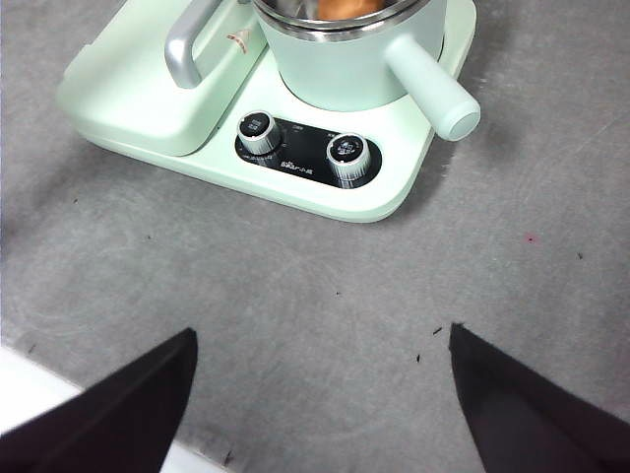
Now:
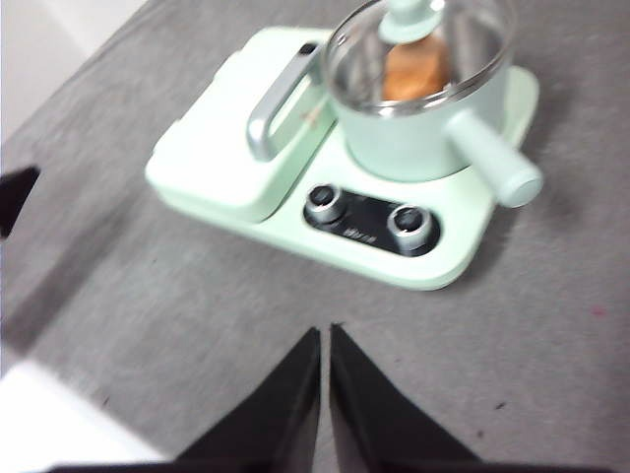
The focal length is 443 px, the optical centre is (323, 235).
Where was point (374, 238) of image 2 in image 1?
[311, 171]
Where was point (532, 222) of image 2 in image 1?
[469, 152]
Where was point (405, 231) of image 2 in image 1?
[342, 161]
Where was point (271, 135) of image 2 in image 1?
[194, 58]
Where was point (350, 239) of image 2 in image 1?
[287, 172]
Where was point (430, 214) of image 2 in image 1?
[368, 143]
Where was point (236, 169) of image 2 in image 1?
[160, 96]
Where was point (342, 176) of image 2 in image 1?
[275, 105]
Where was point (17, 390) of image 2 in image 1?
out of view
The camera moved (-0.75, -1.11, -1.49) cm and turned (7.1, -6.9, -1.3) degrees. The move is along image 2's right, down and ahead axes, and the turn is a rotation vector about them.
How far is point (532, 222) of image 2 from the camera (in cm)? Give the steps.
Same point in image 1: (469, 152)
Lens distortion: small
Without the rotation = (469, 152) rotated by (-7.1, 6.9, 1.3) degrees = (529, 209)
Shift in y = 209 - 222 = -13 px
Pixels from centre = 209 - 235 = -26 px
Depth = (focal length × move down - pixels from centre × move ahead) / shift = (443 × (-1.11) - (-26) × (-1.49)) / (-13) = (-491.73 - 38.74) / (-13) = -530.47 / (-13) = 40.8 cm
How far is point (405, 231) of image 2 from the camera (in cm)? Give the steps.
Same point in image 1: (342, 161)
Lens distortion: small
Without the rotation = (342, 161) rotated by (-7.1, 6.9, 1.3) degrees = (397, 217)
Shift in y = 217 - 231 = -14 px
Pixels from centre = 217 - 235 = -18 px
Depth = (focal length × move down - pixels from centre × move ahead) / shift = (443 × (-1.11) - (-18) × (-1.49)) / (-14) = (-491.73 - 26.82) / (-14) = -518.55 / (-14) = 37.0 cm
